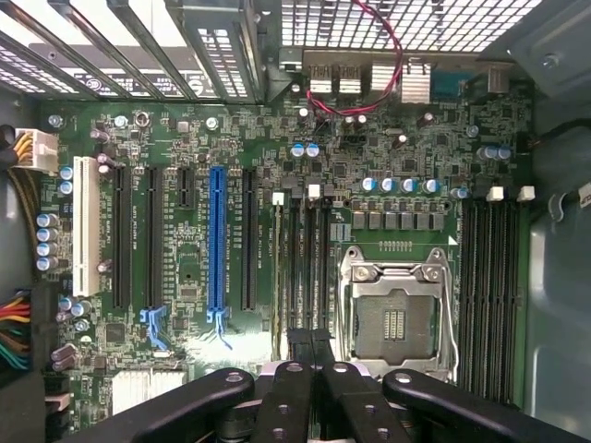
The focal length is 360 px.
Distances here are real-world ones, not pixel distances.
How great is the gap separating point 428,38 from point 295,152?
0.316 feet

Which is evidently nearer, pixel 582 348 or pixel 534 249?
pixel 582 348

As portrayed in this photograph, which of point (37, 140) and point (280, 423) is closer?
point (280, 423)

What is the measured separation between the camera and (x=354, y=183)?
0.240 meters

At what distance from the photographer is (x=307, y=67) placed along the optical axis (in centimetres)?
22.1

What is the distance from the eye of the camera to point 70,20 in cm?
13.8

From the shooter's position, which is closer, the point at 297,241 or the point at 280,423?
the point at 280,423

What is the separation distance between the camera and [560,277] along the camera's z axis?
0.223 metres

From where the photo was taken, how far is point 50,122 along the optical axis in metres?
0.233

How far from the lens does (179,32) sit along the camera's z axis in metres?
0.144

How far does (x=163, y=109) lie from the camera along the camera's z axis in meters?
0.236

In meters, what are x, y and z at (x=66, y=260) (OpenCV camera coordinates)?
(-0.149, 0.023, 0.235)

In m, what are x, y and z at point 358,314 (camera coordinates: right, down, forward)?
(0.042, 0.058, 0.239)

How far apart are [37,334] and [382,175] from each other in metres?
0.235

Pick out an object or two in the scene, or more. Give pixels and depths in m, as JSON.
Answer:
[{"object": "empty CPU socket", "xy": [395, 319], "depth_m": 0.240}]

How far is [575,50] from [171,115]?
220 mm

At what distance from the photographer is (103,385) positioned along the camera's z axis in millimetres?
238

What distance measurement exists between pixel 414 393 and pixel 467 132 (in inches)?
7.87
